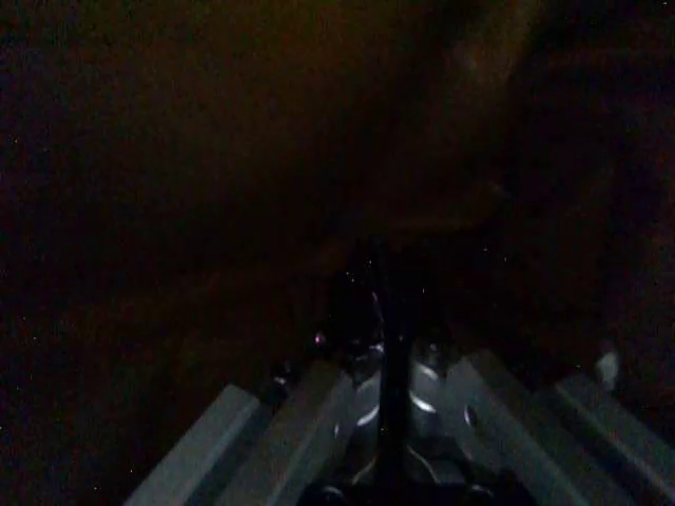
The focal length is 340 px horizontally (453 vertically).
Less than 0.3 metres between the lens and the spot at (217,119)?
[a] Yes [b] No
[a]
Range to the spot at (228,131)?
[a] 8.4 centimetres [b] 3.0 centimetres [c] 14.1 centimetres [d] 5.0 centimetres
[c]
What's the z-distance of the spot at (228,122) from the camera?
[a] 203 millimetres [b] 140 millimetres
[b]
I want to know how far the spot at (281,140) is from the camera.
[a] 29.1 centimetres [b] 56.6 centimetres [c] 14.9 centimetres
[c]
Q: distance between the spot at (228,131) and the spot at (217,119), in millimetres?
5 millimetres
